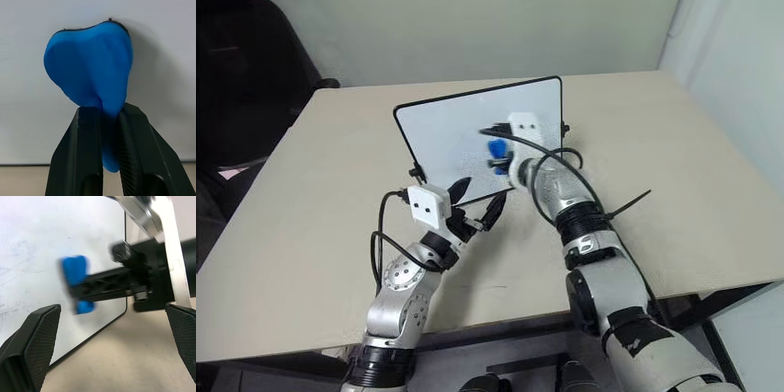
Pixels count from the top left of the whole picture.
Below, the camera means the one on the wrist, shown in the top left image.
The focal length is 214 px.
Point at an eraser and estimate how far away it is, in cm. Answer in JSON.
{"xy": [89, 63], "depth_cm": 8.0}
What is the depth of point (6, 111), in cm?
13.1
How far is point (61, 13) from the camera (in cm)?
8.3
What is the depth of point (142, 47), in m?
0.088
